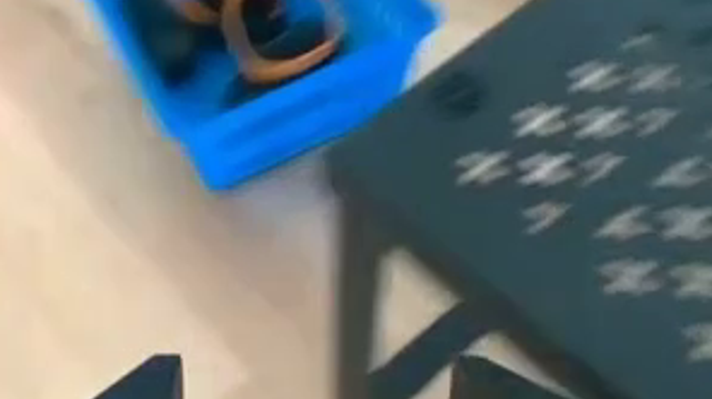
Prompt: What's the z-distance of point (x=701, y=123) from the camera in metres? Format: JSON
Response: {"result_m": 0.154}

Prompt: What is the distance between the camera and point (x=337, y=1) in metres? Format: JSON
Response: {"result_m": 0.367}

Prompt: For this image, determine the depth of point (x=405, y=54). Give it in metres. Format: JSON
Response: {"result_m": 0.313}

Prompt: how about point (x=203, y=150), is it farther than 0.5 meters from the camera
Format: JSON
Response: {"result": false}

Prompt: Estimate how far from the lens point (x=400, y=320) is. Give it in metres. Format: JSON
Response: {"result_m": 0.299}

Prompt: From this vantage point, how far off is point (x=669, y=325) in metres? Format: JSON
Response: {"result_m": 0.130}

